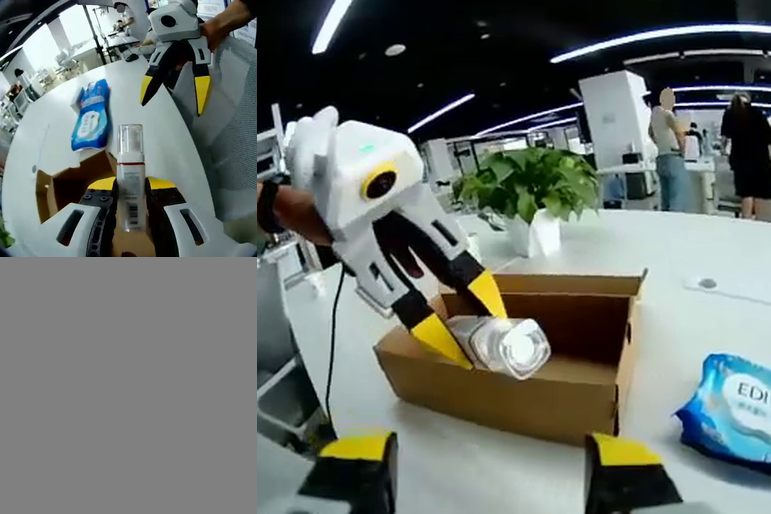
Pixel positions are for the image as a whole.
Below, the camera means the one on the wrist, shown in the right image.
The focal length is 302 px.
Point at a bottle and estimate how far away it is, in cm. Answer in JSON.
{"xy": [508, 347], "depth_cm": 15.9}
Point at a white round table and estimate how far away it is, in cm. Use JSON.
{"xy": [505, 507], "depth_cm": 22.0}
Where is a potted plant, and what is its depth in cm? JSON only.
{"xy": [528, 189], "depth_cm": 69.0}
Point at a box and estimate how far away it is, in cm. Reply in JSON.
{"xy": [491, 394], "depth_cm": 28.3}
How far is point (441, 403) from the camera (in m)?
0.339
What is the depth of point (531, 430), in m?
0.283
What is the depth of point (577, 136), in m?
5.324
